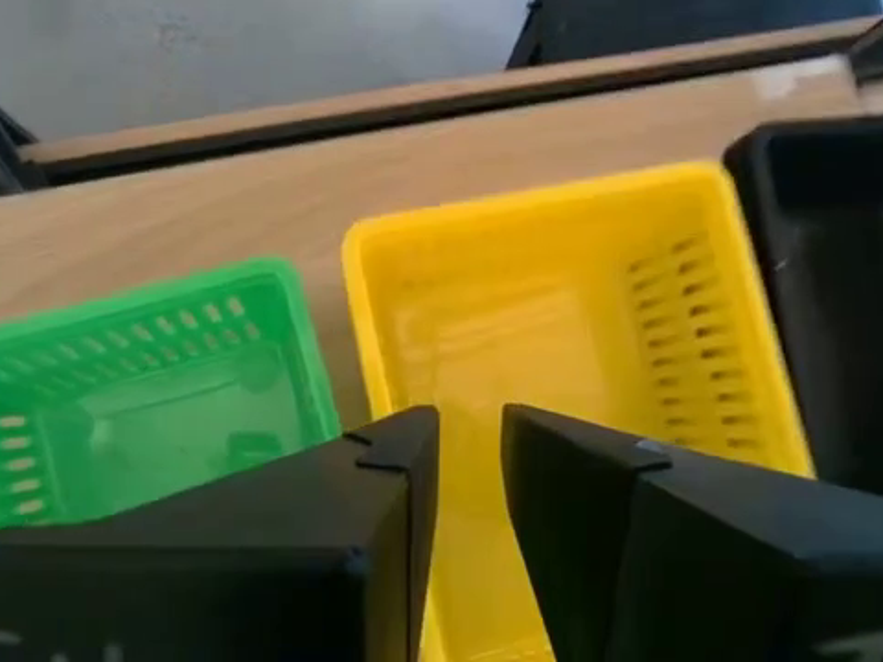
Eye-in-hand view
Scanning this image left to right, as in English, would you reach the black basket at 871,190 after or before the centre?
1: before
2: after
2
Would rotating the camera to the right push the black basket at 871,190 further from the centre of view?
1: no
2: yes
1
